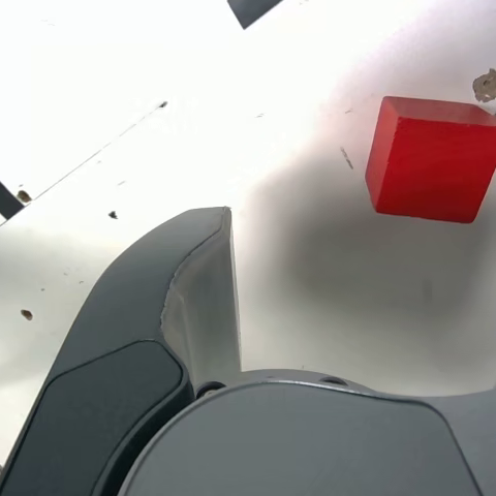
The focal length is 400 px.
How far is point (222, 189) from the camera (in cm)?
22.1
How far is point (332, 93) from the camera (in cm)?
18.4
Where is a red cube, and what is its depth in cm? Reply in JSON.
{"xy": [437, 150], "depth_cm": 15.0}
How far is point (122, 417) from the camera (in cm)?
6.3
